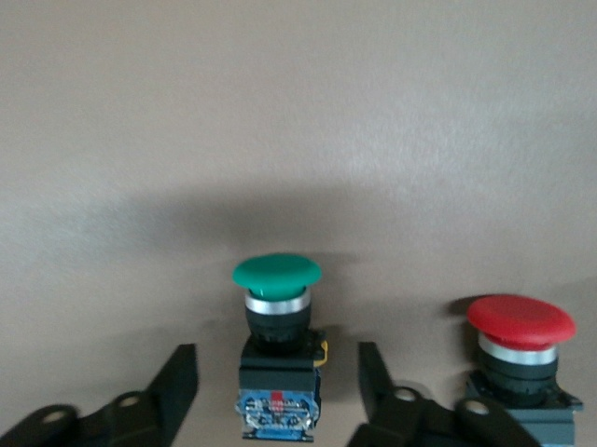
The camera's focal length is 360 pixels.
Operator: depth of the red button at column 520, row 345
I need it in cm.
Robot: 14.3 centimetres or so.
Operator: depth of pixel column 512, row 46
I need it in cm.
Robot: 15.4 centimetres or so.
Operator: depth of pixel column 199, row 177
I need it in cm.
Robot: 17.3 centimetres or so.
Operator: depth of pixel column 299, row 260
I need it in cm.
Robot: 16.6 centimetres or so.
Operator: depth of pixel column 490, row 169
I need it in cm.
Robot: 16.0 centimetres or so.
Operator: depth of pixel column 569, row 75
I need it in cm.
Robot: 15.3 centimetres or so.
